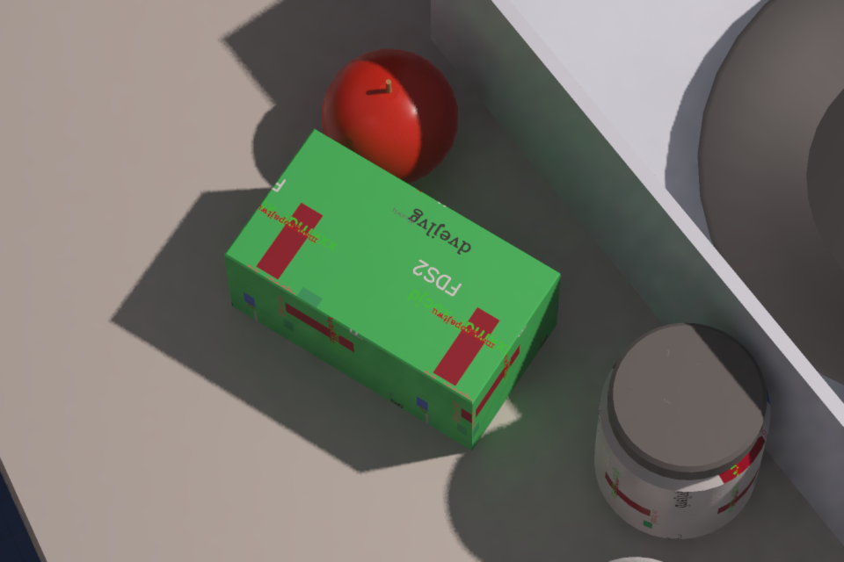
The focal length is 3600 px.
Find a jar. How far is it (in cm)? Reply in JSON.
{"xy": [681, 431], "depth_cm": 155.4}
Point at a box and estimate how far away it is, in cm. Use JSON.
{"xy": [392, 288], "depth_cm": 161.0}
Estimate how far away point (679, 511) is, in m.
1.591
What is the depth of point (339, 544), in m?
1.635
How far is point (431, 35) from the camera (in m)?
1.724
